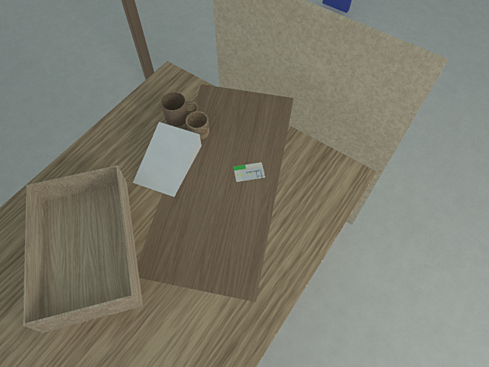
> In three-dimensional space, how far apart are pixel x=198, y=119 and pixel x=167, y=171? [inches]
8.1
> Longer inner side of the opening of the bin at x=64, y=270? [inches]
14.0
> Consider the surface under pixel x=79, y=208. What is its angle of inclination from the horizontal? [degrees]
0
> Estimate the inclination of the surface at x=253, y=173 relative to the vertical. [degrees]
90
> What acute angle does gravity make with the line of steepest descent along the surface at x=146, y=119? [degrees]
90
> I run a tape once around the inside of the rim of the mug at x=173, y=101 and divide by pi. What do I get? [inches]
2.8
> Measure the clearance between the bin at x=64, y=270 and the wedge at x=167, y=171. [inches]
0.7
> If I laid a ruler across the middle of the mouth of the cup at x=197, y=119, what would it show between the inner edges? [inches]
2.4
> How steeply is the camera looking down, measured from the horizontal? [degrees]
60
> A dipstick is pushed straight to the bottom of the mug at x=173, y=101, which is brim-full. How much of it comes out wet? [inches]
2.8
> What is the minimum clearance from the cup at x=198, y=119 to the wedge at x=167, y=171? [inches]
0.5
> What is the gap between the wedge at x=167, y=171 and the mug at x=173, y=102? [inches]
1.5
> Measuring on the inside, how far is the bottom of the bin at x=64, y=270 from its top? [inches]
3.5
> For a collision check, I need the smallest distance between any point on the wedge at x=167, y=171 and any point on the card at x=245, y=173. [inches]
4.8
